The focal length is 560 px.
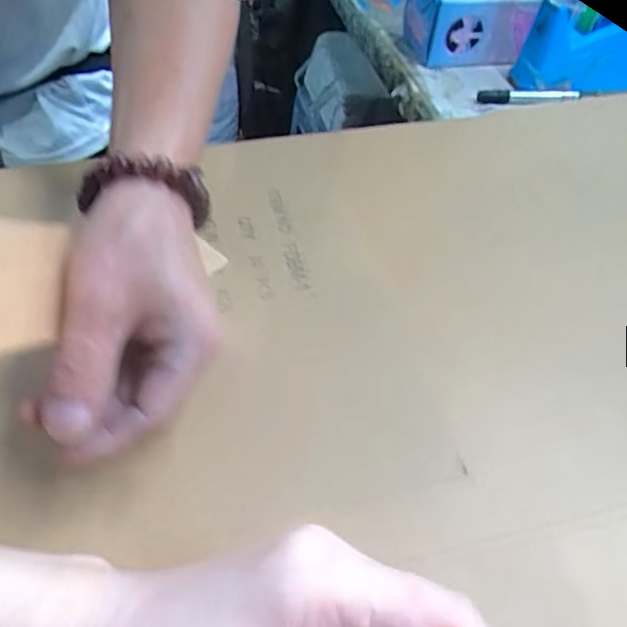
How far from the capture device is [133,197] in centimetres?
23.7

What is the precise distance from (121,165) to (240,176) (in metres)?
0.186

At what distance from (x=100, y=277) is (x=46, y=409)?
0.055 metres

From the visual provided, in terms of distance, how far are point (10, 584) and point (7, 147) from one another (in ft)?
1.927

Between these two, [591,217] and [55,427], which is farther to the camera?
[591,217]

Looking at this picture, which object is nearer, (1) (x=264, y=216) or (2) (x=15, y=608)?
(2) (x=15, y=608)

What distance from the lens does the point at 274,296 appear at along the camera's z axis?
1.121 ft

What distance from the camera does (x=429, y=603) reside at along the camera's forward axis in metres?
0.147

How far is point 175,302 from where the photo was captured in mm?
226

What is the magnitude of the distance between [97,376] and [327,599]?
0.126 meters

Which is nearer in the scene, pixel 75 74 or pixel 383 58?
pixel 75 74

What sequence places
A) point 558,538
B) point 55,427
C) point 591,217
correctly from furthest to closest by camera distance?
point 591,217
point 558,538
point 55,427

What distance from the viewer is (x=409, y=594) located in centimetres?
14.8

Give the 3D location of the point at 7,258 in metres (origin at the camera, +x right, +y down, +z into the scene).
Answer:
(-0.111, -0.020, 0.204)

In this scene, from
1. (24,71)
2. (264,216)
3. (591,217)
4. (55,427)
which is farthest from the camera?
(24,71)

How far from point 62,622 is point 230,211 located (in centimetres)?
27.6

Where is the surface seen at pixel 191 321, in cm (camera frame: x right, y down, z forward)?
(-5.0, 0.3, 23.2)

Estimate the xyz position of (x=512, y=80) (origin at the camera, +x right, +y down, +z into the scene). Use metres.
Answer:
(0.261, -0.305, 0.737)

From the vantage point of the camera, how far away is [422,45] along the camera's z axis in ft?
2.446

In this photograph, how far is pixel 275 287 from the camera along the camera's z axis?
34.4 cm

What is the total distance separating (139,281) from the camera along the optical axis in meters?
0.224

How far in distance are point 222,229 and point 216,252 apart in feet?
0.092

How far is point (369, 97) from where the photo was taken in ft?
3.595
